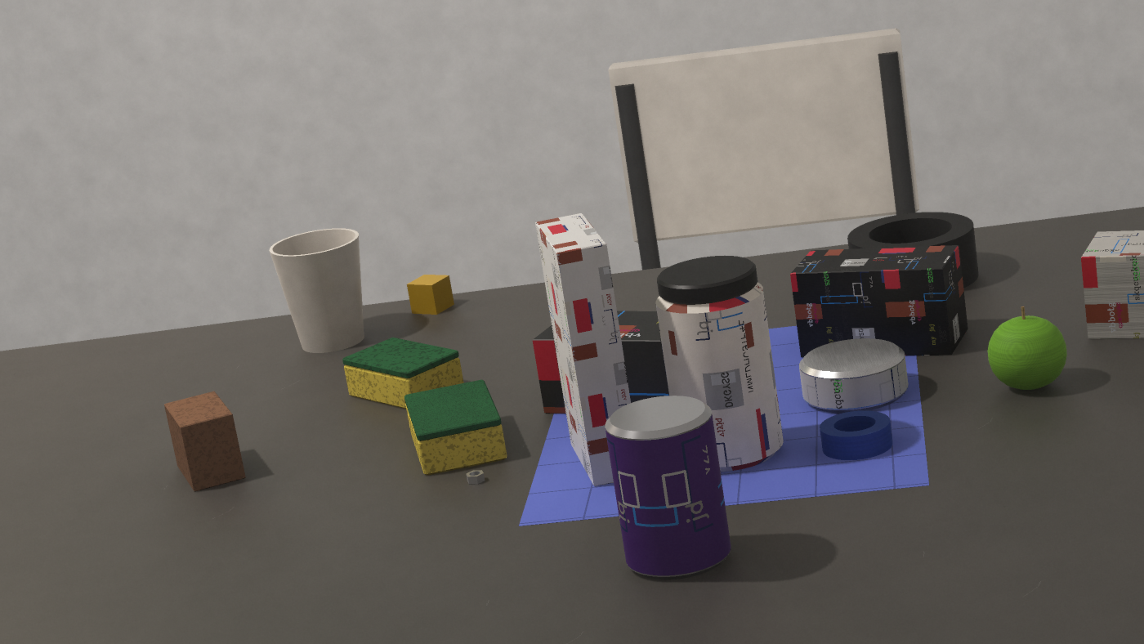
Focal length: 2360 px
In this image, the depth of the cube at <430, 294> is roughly 2.29 m.
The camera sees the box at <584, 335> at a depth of 1.77 m.
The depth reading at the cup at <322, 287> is 2.20 m.
